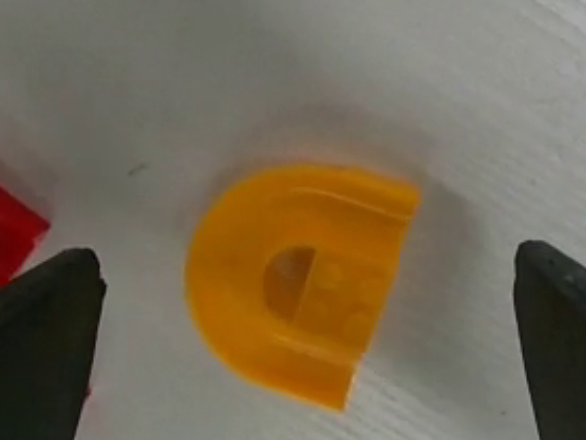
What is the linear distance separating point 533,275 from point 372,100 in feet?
0.161

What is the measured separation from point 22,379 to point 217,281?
5.9 centimetres

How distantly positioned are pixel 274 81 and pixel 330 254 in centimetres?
3.5

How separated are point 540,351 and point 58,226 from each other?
10.0 centimetres

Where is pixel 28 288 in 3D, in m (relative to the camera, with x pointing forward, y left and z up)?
(0.123, 0.038, -0.010)

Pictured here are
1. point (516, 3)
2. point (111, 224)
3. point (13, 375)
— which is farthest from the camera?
point (111, 224)

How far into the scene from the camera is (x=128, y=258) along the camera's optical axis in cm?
17.7

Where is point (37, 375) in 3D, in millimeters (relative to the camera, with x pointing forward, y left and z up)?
(121, 36, -21)

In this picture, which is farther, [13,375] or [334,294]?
[334,294]

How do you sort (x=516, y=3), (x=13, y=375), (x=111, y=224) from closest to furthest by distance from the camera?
(x=13, y=375) → (x=516, y=3) → (x=111, y=224)

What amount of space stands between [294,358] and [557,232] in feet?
0.191

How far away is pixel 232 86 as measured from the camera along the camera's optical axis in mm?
164

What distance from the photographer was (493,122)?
0.527ft

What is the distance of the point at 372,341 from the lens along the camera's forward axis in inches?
6.95

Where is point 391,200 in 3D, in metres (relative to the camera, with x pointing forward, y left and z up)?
(0.164, -0.019, 0.004)

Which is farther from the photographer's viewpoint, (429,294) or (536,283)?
(429,294)

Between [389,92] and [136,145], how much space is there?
5.2cm

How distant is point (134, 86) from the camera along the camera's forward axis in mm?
166

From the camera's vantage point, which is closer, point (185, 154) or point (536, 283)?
point (536, 283)

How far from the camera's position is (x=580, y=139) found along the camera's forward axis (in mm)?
160

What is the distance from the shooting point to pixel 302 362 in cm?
17.1

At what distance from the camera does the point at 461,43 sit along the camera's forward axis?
0.515ft

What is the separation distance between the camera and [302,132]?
16.5 centimetres
